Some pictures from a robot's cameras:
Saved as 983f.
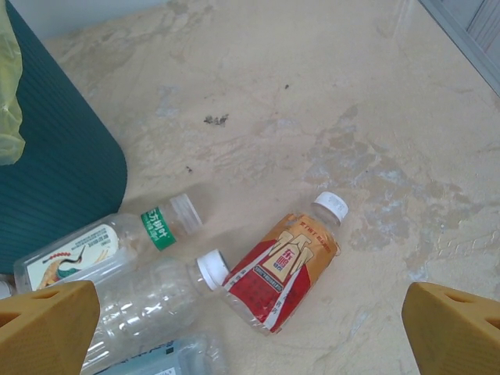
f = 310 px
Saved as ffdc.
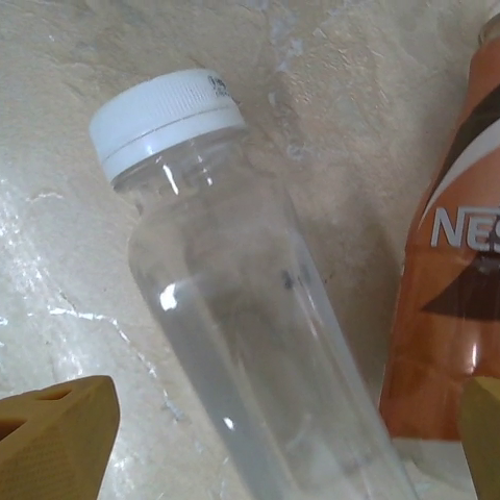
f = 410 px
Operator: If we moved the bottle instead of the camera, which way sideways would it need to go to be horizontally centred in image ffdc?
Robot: Left
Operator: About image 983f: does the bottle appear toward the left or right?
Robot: Left
